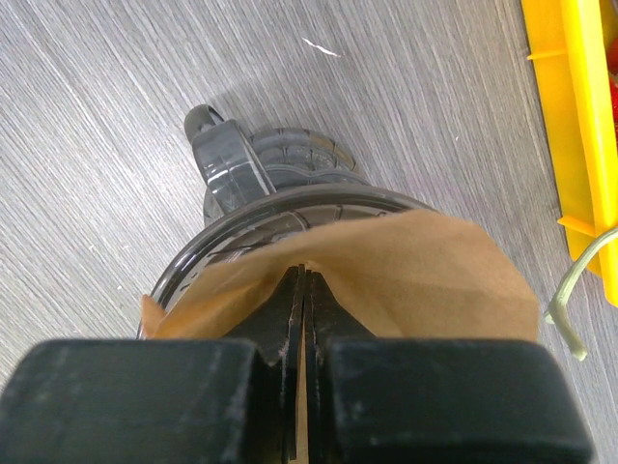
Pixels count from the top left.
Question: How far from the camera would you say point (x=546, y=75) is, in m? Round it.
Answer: 0.24 m

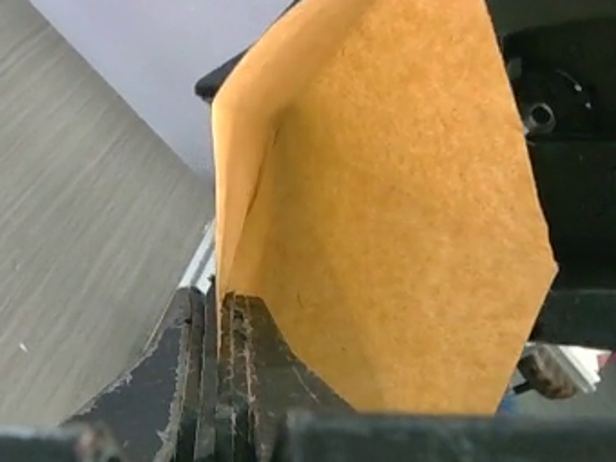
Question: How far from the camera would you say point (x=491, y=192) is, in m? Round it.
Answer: 0.14 m

